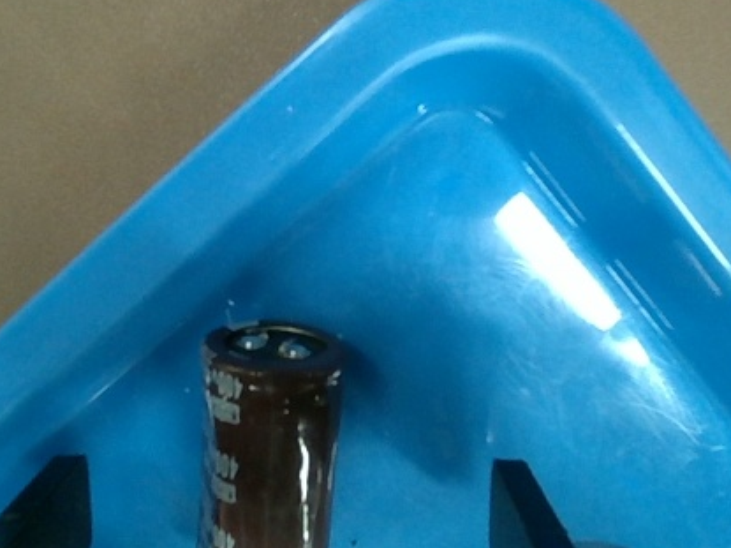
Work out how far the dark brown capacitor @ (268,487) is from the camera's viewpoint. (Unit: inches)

5.2 in

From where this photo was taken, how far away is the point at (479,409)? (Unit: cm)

16.1 cm

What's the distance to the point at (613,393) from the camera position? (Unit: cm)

16.2 cm

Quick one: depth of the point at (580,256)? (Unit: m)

0.153 m

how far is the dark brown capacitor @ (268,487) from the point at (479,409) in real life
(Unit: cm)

5.5 cm

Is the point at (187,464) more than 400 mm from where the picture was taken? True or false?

false

